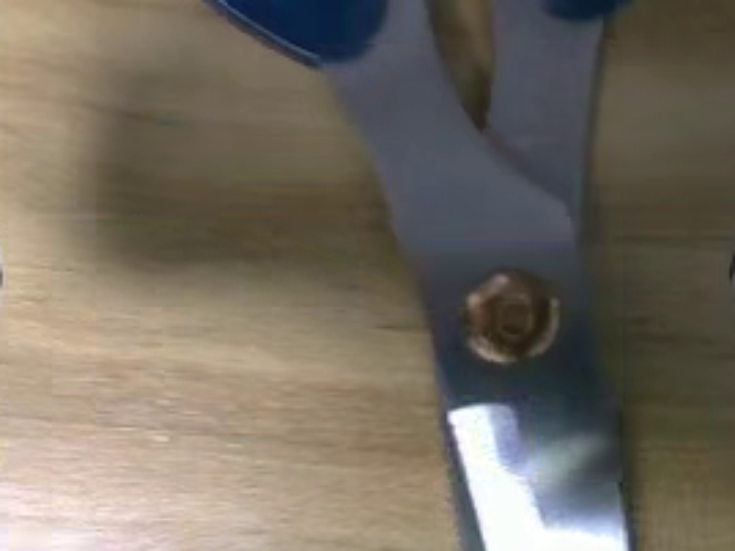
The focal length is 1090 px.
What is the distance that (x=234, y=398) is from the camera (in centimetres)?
12.4

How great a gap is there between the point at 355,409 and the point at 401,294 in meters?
0.014

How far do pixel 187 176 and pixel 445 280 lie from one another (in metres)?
0.031

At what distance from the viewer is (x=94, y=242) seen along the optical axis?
0.121m

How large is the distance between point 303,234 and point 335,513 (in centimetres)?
3.2

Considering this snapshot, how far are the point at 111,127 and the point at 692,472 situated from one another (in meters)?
0.076

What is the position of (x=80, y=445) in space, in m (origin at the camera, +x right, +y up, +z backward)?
(-0.033, -0.019, -0.124)

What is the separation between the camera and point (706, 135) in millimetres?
122

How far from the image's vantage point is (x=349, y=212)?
4.80 inches

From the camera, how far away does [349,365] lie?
12.4 cm

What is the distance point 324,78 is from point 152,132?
21 millimetres

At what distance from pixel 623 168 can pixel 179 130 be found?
50 mm

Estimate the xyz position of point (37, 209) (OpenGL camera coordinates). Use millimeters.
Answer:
(-38, 7, -121)

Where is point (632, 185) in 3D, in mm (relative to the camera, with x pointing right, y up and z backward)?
(29, 10, -123)

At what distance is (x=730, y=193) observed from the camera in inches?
4.85

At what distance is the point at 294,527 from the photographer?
126 millimetres

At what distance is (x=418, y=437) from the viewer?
12.5cm

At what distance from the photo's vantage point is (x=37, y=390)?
123mm
